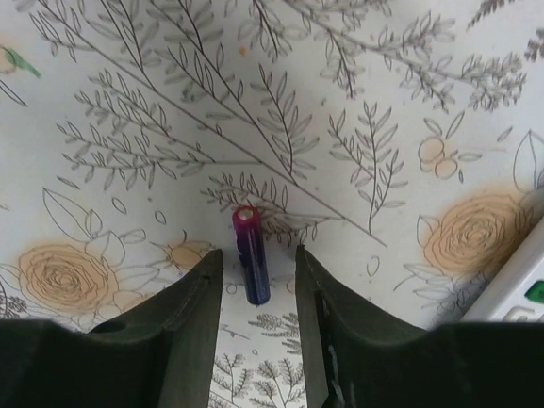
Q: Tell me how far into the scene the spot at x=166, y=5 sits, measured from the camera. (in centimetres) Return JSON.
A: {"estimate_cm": 10.3}
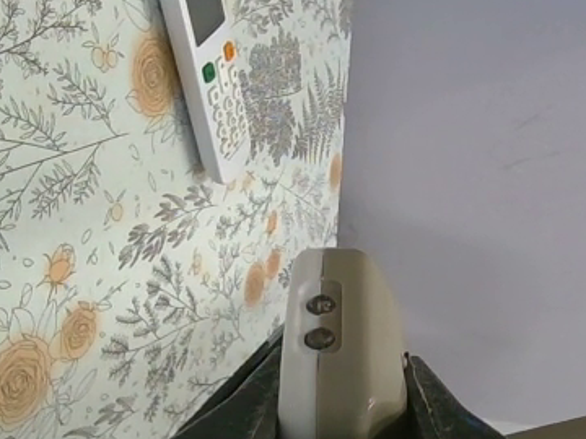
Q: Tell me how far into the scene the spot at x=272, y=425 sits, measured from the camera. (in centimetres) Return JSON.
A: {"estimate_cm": 9.7}
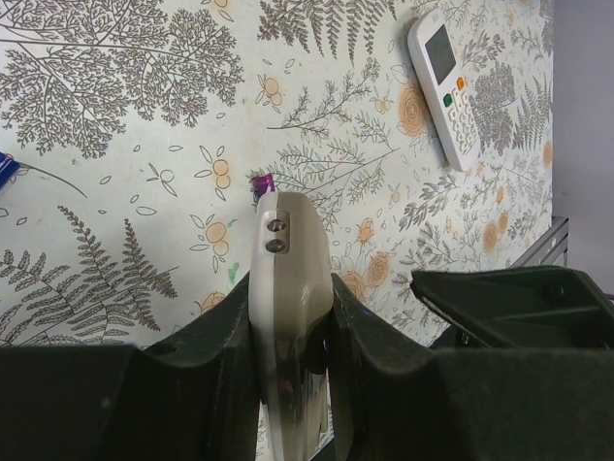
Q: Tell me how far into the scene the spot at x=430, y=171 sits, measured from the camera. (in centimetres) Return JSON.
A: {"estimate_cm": 35.9}
